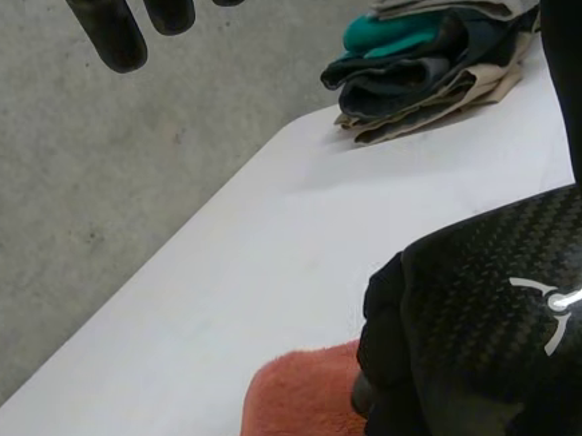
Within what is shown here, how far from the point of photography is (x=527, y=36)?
0.56 m

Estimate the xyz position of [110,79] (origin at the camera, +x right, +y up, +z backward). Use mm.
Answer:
(-255, 197, -747)

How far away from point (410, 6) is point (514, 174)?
0.862 ft

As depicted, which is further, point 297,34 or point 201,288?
point 297,34

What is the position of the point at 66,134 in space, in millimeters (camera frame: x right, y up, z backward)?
(-291, 110, -695)

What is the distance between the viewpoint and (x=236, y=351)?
0.43m

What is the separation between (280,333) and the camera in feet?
1.38

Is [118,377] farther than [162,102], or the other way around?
[162,102]

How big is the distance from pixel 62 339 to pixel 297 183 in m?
0.34

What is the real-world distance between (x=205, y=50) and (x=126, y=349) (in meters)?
0.53

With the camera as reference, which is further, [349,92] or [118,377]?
[349,92]

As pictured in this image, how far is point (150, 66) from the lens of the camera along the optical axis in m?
0.80

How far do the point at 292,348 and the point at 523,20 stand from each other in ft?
1.42

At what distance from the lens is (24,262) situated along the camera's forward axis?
2.118ft

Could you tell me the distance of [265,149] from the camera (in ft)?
2.99

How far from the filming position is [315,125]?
87.2cm

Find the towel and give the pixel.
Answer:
(299, 417)

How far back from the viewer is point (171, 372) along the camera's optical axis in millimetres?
462
